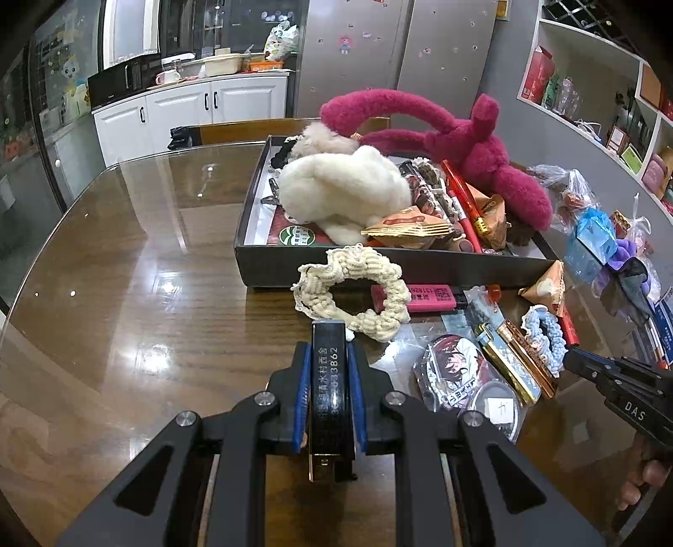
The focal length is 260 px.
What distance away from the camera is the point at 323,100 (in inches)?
37.30

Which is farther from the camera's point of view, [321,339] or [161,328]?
[161,328]

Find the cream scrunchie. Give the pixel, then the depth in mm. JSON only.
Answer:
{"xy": [352, 290], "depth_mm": 192}

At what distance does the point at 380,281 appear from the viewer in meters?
0.152

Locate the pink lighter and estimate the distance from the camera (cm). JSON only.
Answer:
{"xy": [429, 297], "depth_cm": 18.3}

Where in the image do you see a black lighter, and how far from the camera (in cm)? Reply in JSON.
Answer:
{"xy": [329, 396], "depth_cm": 10.5}

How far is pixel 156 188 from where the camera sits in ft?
0.873

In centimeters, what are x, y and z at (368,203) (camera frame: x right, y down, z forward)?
(2.7, -5.4, 17.2)

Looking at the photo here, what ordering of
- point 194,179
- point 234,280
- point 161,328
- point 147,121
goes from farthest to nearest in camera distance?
point 147,121, point 194,179, point 234,280, point 161,328

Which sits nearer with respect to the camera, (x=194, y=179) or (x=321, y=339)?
(x=321, y=339)

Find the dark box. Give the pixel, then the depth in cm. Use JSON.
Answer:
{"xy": [462, 268], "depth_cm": 18.3}

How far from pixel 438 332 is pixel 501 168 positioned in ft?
0.597

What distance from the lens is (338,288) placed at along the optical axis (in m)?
0.192

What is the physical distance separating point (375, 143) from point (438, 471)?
273 mm

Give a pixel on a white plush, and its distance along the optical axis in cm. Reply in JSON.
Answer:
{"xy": [341, 189], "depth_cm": 16.8}

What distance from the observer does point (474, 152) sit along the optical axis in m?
0.212

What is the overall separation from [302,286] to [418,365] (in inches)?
3.43

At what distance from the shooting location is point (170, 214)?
233 mm

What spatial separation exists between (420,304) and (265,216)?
157 millimetres

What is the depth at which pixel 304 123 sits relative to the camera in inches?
18.46

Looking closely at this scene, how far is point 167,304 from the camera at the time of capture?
165 millimetres

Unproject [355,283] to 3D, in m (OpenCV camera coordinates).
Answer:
(0.018, 0.002, 0.182)
